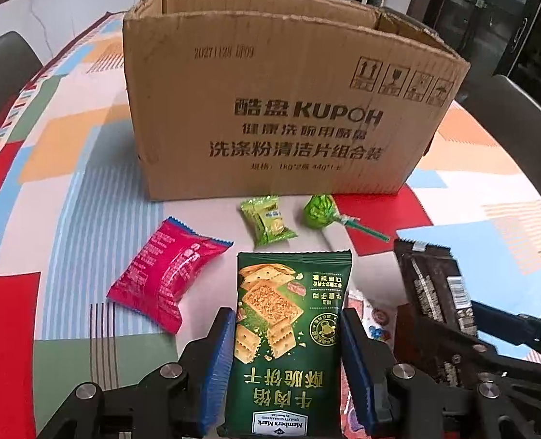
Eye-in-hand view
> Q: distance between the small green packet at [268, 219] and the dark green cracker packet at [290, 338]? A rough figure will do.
around 12 cm
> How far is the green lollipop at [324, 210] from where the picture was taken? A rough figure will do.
around 22 cm
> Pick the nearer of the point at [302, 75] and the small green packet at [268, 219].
the point at [302, 75]
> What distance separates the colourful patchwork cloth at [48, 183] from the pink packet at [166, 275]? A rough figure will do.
around 19 cm
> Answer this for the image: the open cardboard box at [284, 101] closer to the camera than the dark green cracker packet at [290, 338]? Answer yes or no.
no
